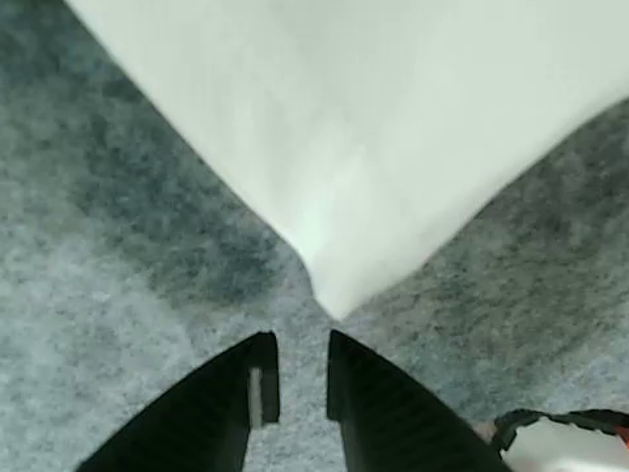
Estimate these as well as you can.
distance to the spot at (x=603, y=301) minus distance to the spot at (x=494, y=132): 52 mm.
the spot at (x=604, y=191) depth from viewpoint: 125 mm.
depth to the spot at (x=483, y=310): 144 mm.
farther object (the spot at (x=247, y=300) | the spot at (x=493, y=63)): The spot at (x=247, y=300).
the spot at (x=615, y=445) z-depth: 194 mm.
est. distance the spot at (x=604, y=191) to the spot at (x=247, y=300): 77 mm.
